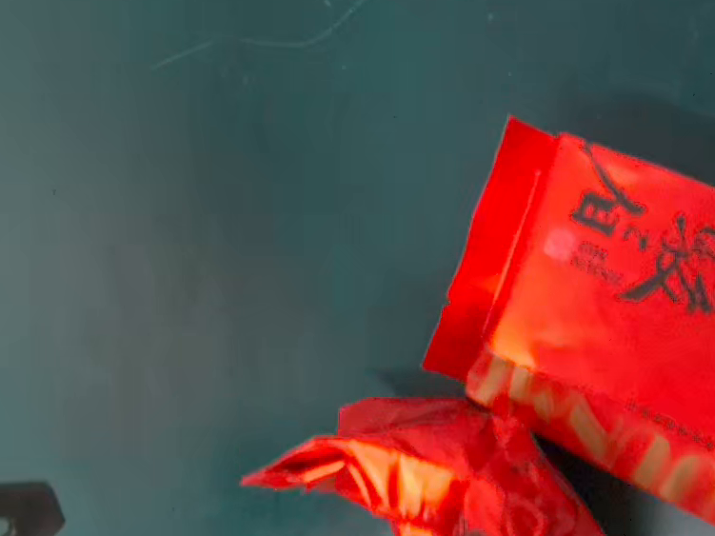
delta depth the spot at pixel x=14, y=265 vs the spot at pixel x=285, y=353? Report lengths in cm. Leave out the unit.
10.4
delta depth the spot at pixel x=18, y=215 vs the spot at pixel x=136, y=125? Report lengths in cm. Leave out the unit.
4.7
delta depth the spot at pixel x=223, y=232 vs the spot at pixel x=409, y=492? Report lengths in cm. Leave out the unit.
10.9
